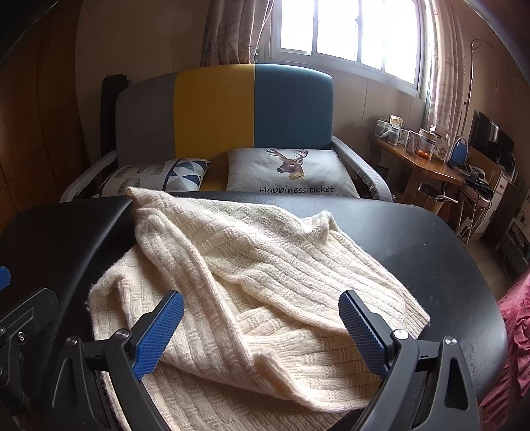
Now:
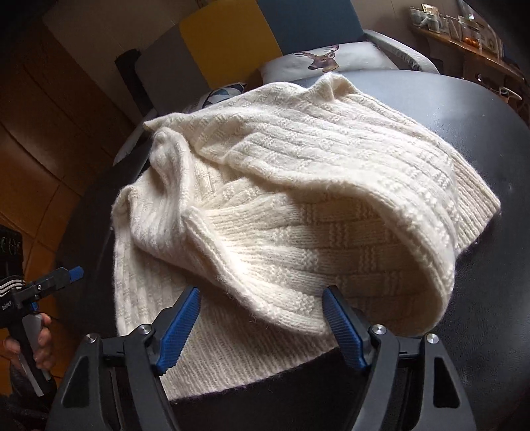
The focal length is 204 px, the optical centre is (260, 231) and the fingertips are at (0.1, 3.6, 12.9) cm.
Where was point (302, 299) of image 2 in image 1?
[331, 394]
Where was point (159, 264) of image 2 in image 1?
[180, 375]
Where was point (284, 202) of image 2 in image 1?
[310, 336]
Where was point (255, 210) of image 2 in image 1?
[289, 342]
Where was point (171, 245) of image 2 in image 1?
[225, 370]
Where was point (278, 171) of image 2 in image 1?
[299, 310]
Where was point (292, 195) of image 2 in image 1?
[314, 331]
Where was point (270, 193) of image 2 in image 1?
[291, 326]
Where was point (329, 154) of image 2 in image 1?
[336, 302]
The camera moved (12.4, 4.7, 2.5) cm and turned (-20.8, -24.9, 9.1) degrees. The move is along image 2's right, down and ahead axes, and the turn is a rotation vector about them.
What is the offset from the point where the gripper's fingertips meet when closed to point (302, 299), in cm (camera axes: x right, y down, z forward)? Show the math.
Same point in image 1: (331, 394)
Lens distortion: too large to triangulate
Depth by eye ≈ 11.5 cm
Right of the camera ≈ 2.5 cm
Down from the camera ≈ 4.1 cm
From the fingertips = (right, down, depth) - fingertips = (2.5, 4.1, 11.5) - (0.1, 3.6, 12.9) = (2.4, 0.5, -1.4) cm
Between the fingers? maybe
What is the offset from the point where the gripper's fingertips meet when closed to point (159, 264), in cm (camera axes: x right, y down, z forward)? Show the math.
Same point in image 1: (180, 375)
Lens distortion: large, but it mostly cancels out here
With the camera's turn undone = (180, 375) rotated by (20.8, 24.9, -9.1) degrees = (291, 281)
Parallax in x = 291 - 159 = 132 px
Pixels from centre = 291 - 260 = 31 px
Depth = (focal length × move right - pixels from centre × move ahead) / parallax = (204 × 12.4 - 31 × 2.5) / 132 = (2529.6 - 77.5) / 132 = 2452.1 / 132 = 18.6 cm
Right of the camera ≈ -10.2 cm
Down from the camera ≈ 3.3 cm
From the fingertips = (right, down, depth) - fingertips = (-10.2, 3.3, 18.6) - (0.1, 3.6, 12.9) = (-10.3, -0.3, 5.7) cm
Between the fingers? no
